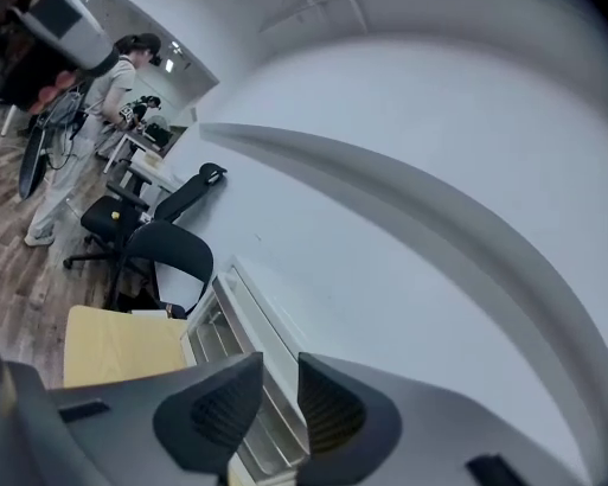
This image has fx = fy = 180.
How much farther from the viewer is pixel (266,225) than pixel (396,291)? [m] Format: JSON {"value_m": 0.344}
What distance is pixel (375,320) from the camera at? [m] Format: JSON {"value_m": 0.522}
Pixel (258,240) — depth? [m] Format: JSON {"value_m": 0.860}
